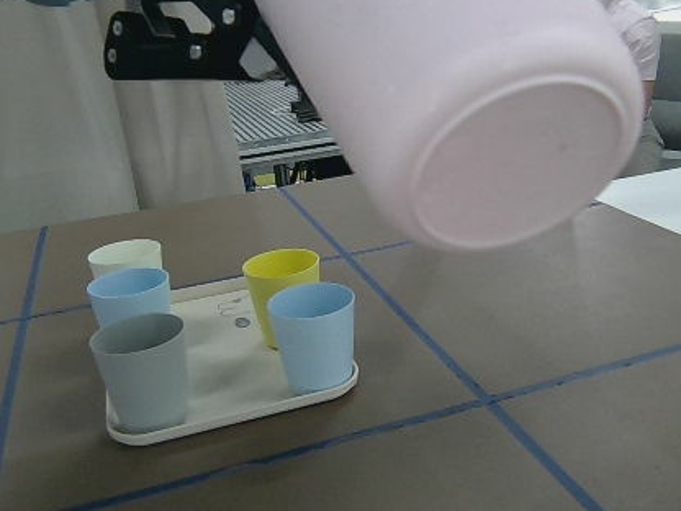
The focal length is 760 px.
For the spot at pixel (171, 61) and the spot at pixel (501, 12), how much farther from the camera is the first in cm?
15.5 cm

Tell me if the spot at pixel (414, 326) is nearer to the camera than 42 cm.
no

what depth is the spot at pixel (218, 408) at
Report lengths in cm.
67.2 cm

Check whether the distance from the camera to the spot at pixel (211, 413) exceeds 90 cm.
no

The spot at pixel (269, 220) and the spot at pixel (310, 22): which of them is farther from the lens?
the spot at pixel (269, 220)

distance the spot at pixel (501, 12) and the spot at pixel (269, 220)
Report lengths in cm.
102.0 cm

